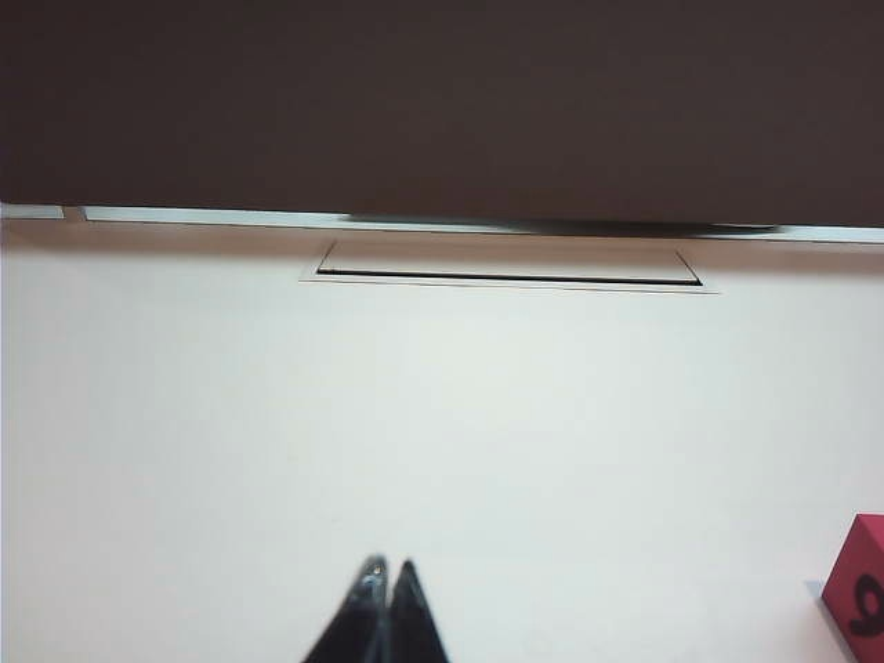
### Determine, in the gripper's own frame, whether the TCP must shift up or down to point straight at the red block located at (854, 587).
down

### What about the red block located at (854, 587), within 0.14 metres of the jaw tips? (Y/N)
N

